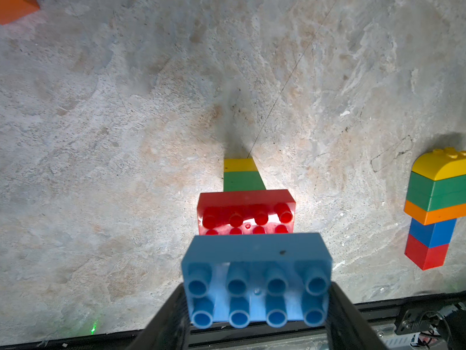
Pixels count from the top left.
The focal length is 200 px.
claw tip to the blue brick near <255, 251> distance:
0.023 m
